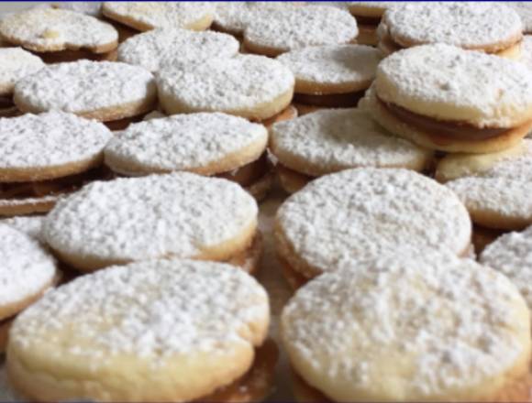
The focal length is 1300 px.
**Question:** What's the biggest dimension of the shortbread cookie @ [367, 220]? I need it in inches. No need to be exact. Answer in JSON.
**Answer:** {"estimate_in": 2}

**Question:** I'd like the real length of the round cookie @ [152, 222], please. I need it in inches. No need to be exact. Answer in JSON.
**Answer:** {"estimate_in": 2}

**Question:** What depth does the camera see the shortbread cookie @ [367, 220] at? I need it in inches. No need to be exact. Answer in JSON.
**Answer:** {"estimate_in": 12}

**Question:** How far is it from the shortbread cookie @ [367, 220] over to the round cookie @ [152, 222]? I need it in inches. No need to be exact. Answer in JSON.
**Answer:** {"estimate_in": 2}

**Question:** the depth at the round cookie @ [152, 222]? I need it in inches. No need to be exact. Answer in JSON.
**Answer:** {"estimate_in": 12}

